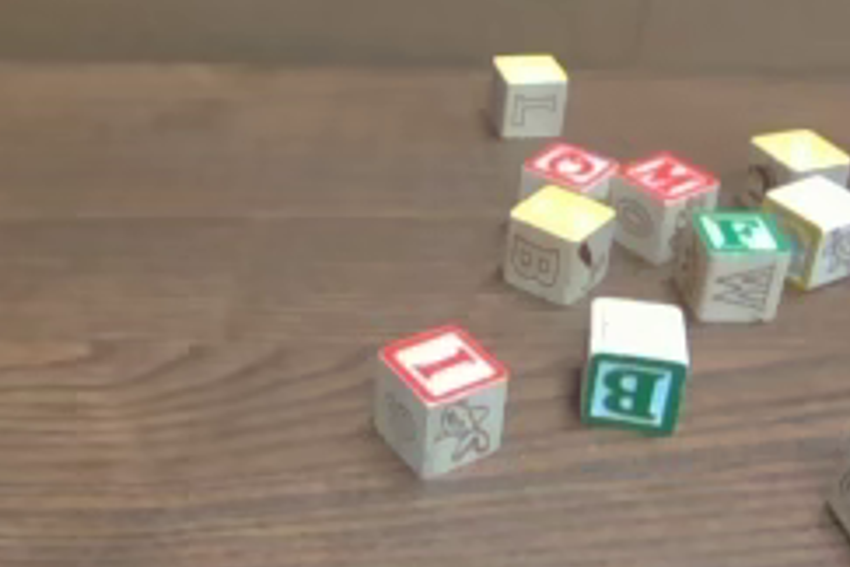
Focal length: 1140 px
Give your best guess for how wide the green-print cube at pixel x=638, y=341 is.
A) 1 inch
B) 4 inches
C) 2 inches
A) 1 inch
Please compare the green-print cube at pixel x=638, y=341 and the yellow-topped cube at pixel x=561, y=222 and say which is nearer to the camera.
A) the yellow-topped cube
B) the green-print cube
B) the green-print cube
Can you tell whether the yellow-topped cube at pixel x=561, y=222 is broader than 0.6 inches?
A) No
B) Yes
B) Yes
